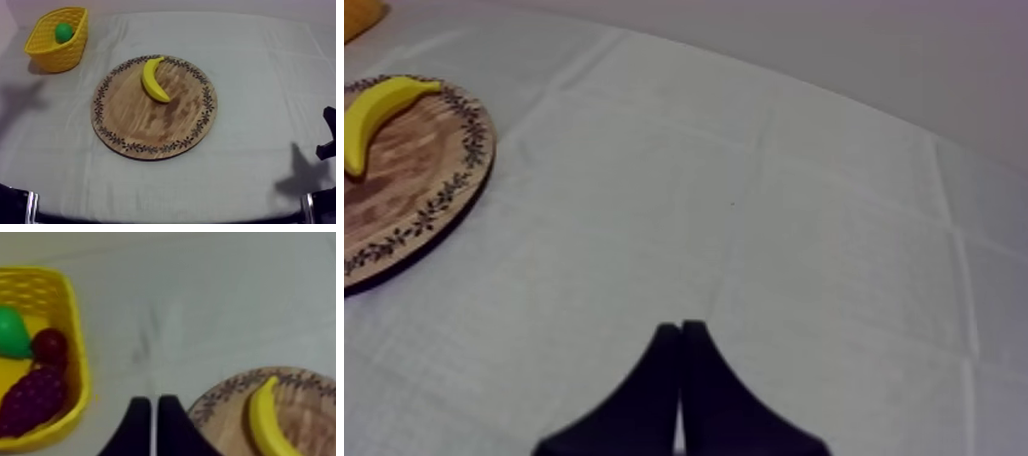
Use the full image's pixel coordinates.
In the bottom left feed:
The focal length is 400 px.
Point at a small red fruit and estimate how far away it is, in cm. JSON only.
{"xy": [48, 345], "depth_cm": 52.9}
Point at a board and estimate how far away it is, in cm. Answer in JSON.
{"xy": [333, 426], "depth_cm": 49.2}
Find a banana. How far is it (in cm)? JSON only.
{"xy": [268, 433], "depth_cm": 48.0}
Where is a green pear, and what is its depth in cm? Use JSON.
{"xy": [4, 330], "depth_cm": 52.0}
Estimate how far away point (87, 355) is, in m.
0.576
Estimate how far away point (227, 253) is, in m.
0.676
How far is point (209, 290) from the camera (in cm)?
63.6
